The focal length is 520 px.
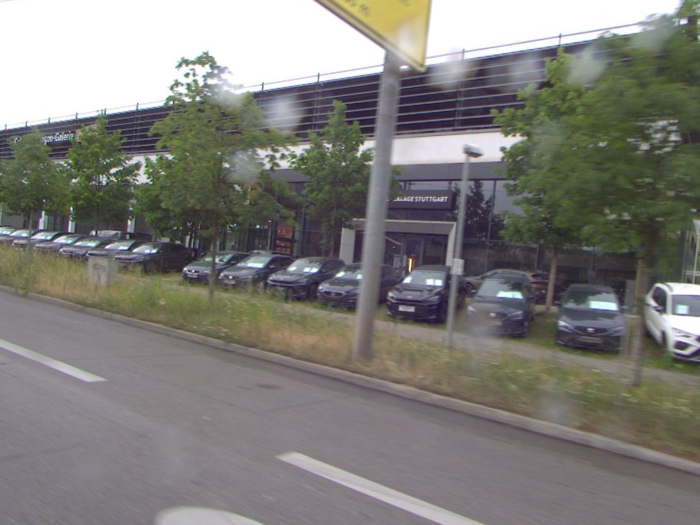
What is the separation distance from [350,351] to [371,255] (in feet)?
5.40

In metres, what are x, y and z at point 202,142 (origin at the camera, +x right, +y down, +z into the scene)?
(-3.80, -2.99, 13.88)

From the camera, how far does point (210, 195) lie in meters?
11.6

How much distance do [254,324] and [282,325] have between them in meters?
0.57

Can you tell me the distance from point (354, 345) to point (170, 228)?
70.1ft

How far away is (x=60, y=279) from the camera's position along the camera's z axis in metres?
15.7

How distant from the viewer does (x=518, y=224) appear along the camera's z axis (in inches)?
655

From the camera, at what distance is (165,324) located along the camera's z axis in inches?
441

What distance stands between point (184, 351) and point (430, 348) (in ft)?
14.9

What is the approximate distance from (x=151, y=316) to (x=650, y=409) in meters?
9.97

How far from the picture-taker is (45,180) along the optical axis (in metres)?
18.4

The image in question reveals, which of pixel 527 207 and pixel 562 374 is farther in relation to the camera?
pixel 527 207

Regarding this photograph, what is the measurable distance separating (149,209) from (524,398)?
2605 cm

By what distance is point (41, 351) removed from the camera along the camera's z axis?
7820 millimetres

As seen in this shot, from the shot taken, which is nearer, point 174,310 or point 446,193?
point 174,310

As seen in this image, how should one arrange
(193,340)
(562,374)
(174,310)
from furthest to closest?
1. (174,310)
2. (193,340)
3. (562,374)

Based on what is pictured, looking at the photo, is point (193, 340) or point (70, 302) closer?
point (193, 340)

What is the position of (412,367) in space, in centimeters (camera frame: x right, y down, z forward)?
(105, 170, 855)

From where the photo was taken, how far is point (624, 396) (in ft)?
22.0

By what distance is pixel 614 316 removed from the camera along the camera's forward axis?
12.8 m

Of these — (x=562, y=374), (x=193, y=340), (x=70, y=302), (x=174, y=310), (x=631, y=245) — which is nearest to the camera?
(x=562, y=374)

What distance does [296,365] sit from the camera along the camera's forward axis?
28.6 feet

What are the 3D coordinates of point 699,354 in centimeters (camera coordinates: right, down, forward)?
(792, 199, 1111)
